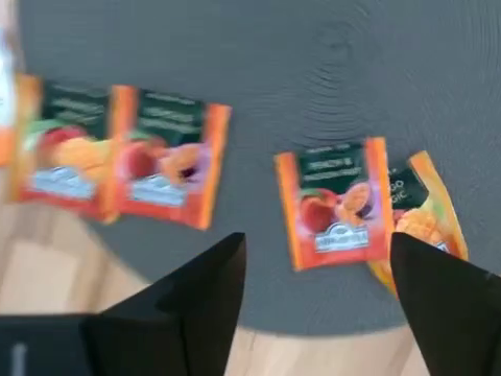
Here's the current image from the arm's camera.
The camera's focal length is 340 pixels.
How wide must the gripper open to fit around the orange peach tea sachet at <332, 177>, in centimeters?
Approximately 6.7 centimeters
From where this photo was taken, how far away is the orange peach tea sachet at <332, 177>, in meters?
Approximately 0.213 meters
